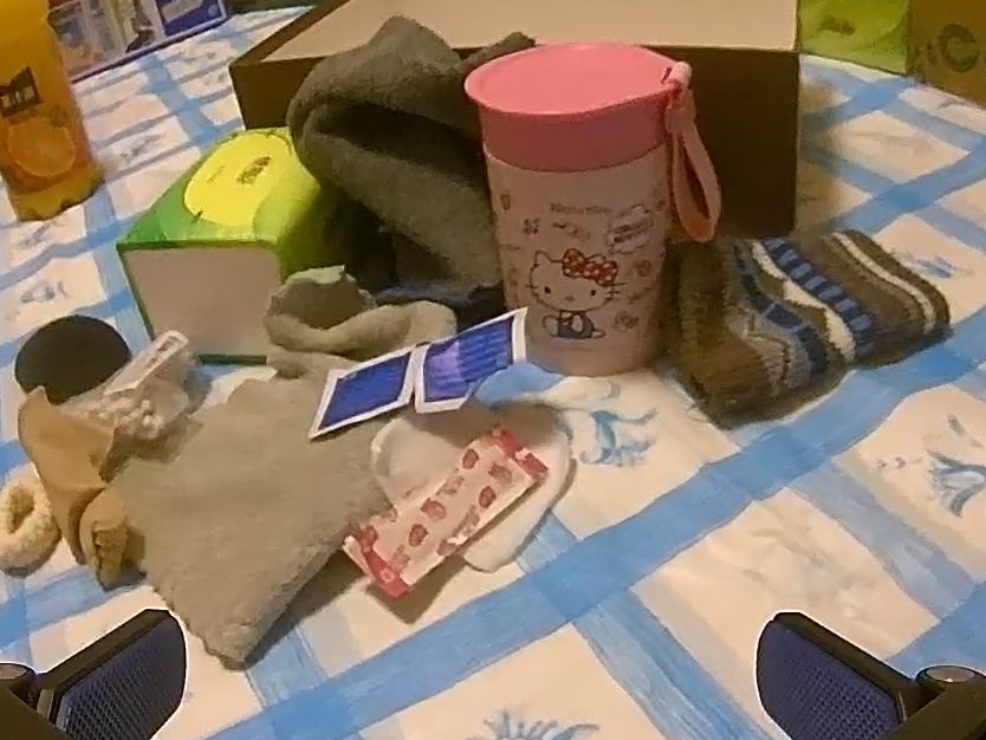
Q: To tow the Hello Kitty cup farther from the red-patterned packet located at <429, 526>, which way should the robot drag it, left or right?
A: Right.
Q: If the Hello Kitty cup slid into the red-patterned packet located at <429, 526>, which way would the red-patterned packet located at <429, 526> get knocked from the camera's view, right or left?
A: Left.
